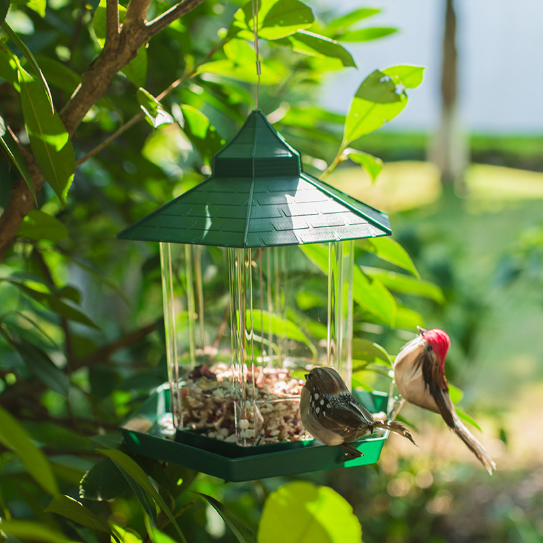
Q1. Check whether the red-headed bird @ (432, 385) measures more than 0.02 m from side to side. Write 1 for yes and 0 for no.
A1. 1

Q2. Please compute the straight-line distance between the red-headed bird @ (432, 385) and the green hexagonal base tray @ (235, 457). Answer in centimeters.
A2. 14.6

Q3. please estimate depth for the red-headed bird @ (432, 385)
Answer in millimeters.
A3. 603

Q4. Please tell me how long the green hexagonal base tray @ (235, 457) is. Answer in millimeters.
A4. 174

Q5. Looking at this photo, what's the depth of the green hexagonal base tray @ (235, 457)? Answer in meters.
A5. 0.586

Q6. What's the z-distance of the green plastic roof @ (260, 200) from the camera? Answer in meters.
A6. 0.555

